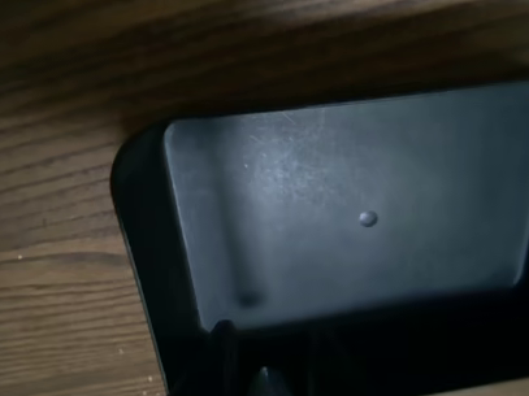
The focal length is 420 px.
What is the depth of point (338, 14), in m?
0.150
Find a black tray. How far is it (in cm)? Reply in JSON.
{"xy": [412, 222], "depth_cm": 18.9}
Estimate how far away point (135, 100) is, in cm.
15.3
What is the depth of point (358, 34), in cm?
15.3
